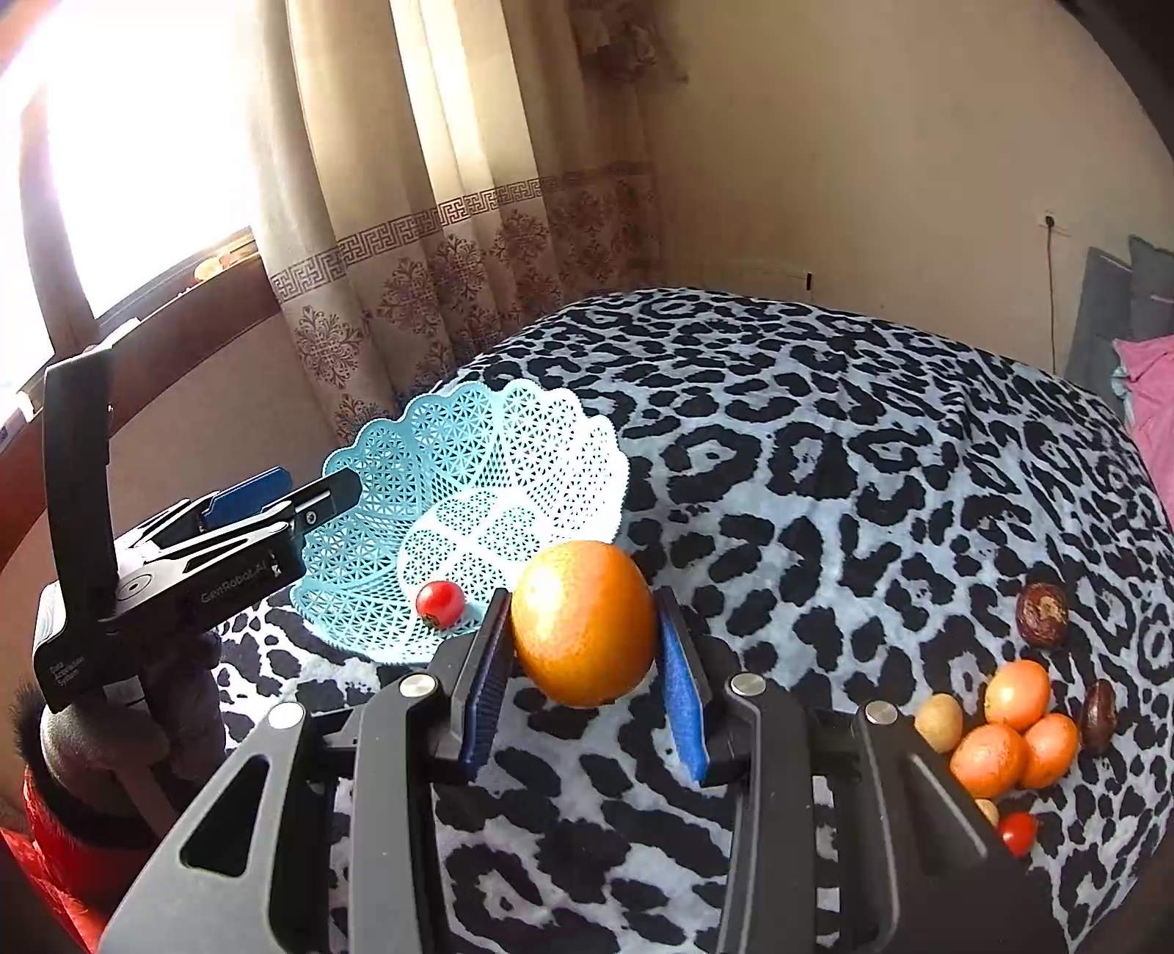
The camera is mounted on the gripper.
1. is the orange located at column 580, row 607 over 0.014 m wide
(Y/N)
Y
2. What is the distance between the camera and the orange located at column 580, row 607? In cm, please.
Maybe 10 cm.
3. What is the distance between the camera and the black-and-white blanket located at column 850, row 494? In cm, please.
26 cm from the camera.
